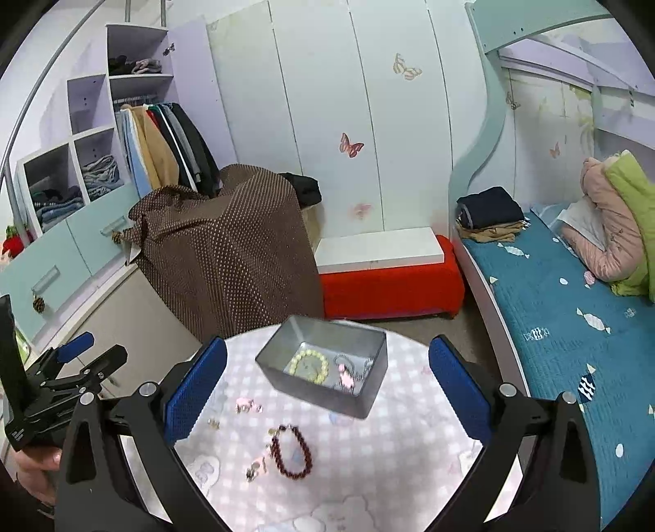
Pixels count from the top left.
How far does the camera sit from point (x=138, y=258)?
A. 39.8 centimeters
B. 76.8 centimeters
B. 76.8 centimeters

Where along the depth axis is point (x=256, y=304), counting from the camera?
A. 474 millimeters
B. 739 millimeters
B. 739 millimeters

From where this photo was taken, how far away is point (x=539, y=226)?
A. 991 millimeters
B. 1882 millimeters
A. 991 millimeters

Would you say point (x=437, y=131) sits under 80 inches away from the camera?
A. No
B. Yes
B. Yes

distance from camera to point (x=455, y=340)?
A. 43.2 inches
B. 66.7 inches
A. 43.2 inches

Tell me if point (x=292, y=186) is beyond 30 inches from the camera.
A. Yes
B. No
A. Yes

